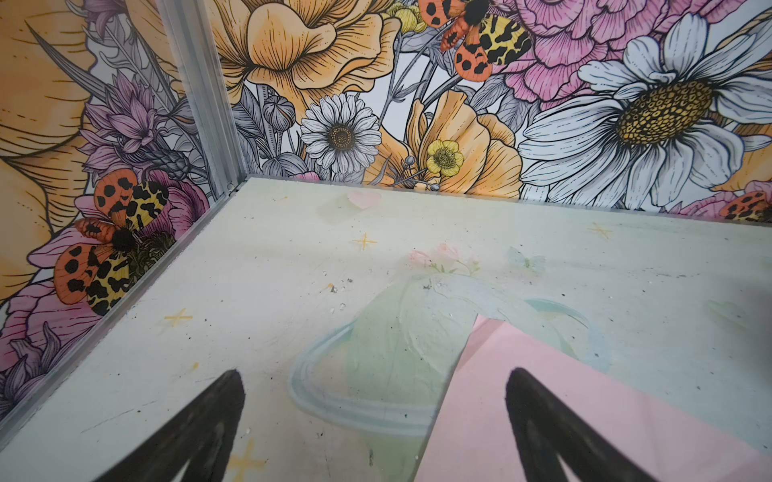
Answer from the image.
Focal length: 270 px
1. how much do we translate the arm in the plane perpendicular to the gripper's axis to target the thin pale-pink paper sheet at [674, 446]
20.7 cm right / 12.0 cm down
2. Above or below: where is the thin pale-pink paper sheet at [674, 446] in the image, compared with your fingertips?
below
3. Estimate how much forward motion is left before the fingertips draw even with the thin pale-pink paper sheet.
4.2 cm
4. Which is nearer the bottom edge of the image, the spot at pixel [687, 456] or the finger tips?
the spot at pixel [687, 456]
